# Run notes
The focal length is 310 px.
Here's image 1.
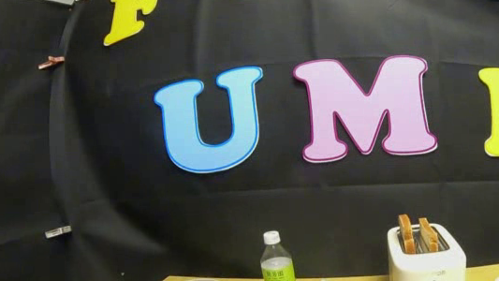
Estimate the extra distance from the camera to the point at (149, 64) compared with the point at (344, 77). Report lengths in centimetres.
Seen from the camera, the point at (149, 64) lies further off than the point at (344, 77) by about 15.5 cm.
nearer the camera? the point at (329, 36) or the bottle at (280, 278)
Measured from the camera, the closer of the point at (329, 36) and the bottle at (280, 278) is the bottle at (280, 278).
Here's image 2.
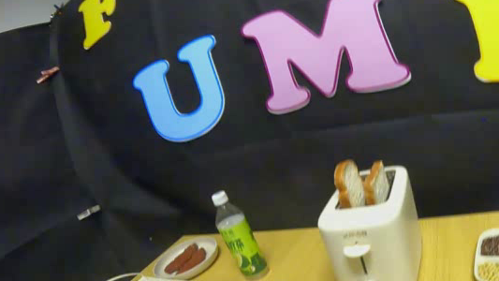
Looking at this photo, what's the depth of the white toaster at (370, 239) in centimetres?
The camera sees the white toaster at (370, 239) at a depth of 34.2 cm.
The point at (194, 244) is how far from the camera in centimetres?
The distance from the camera to the point at (194, 244) is 80.7 cm.
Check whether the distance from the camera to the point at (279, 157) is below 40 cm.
no
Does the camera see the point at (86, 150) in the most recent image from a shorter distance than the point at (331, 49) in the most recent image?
no
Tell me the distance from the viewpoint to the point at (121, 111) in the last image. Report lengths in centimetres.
The distance from the camera to the point at (121, 111) in the last image is 97.3 cm.
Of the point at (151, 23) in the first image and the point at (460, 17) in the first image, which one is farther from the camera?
In terms of distance to the camera, between the point at (460, 17) in the first image and the point at (151, 23) in the first image the larger belongs to the point at (151, 23) in the first image.
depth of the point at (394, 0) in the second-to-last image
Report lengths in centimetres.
The camera is separated from the point at (394, 0) in the second-to-last image by 71.6 cm.
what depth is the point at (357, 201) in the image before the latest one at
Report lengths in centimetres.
The point at (357, 201) in the image before the latest one sits 71.0 cm from the camera.
